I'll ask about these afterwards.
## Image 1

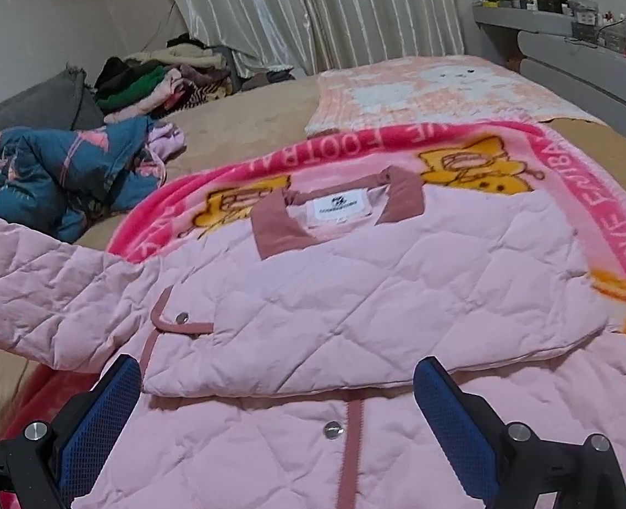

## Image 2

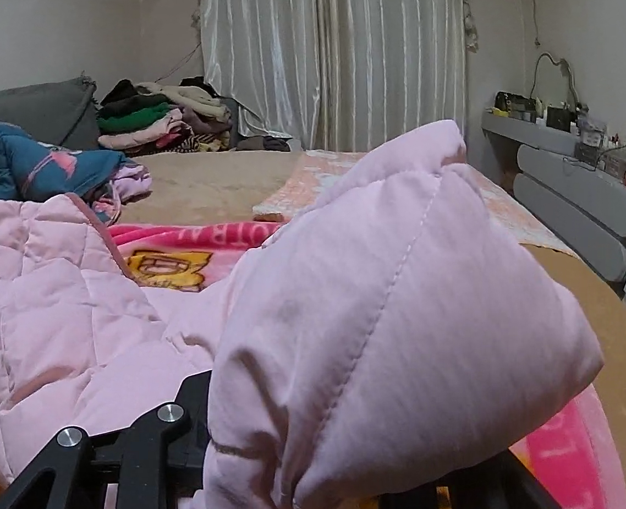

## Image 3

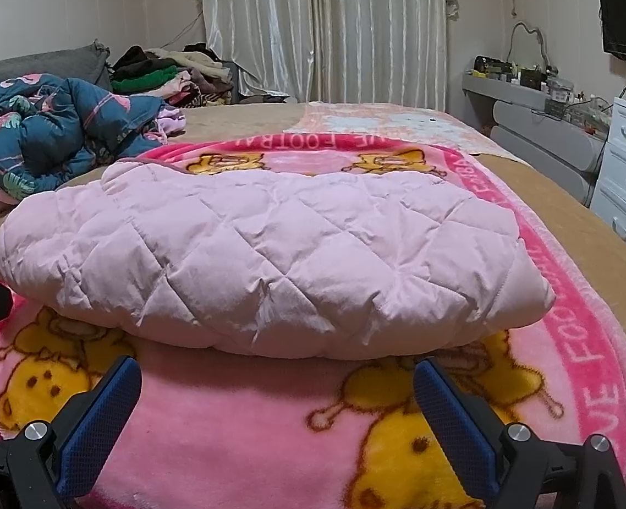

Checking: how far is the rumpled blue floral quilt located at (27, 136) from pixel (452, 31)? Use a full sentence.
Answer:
A straight line from the rumpled blue floral quilt located at (27, 136) to pixel (452, 31) would be 311.3cm long.
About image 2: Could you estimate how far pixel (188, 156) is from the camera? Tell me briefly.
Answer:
Pixel (188, 156) is at a depth of 161.9cm.
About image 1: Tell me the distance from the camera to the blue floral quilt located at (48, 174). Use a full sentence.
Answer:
The camera sees the blue floral quilt located at (48, 174) at a depth of 65.1cm.
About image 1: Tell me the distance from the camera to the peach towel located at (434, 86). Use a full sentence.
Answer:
The range from the camera to the peach towel located at (434, 86) is 93.4cm.
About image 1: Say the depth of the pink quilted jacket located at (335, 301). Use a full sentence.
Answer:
Measured from the camera, the pink quilted jacket located at (335, 301) is 28.0cm away.
